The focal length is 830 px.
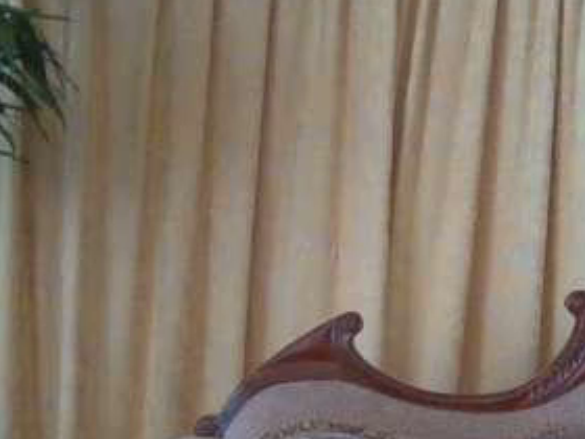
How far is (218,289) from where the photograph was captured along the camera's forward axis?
250.6 cm

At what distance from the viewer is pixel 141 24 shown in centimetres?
255.8

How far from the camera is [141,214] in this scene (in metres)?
2.537

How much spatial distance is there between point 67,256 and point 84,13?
705 millimetres

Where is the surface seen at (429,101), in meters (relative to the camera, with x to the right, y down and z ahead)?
(0.416, -0.357, 2.498)

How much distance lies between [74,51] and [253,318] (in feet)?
3.057

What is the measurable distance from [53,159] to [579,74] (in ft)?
5.158

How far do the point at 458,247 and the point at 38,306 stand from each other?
124.7cm

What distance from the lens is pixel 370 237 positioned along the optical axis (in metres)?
2.445

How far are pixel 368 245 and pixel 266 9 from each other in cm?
76.1

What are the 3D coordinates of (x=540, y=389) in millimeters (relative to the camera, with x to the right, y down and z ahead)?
(581, 401, 1862)

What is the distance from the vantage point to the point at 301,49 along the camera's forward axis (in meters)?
2.530

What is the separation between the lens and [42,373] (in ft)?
8.295

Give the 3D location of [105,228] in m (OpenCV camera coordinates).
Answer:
(-0.535, 0.033, 2.539)

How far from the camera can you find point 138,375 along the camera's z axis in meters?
2.534

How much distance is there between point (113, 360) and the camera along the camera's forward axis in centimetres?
253.0

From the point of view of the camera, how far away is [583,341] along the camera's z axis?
1.886m

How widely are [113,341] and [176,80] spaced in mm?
791
